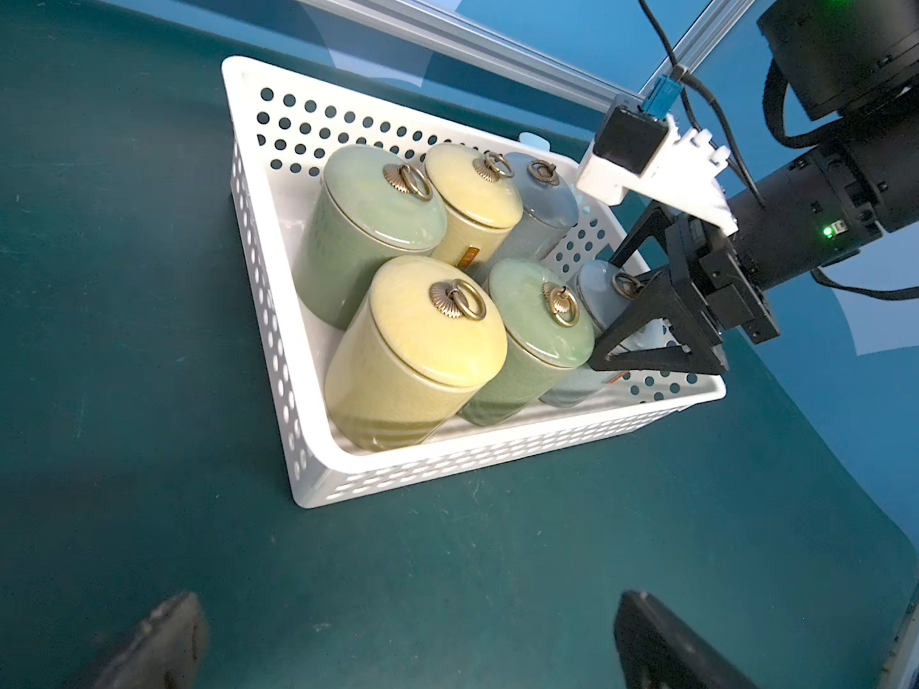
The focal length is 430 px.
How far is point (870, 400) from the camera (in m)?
0.538
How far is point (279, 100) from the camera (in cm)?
28.5
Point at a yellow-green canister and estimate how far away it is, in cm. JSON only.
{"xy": [422, 347], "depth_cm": 19.8}
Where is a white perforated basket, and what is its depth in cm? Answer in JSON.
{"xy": [298, 117], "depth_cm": 29.7}
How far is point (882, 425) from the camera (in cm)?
53.0
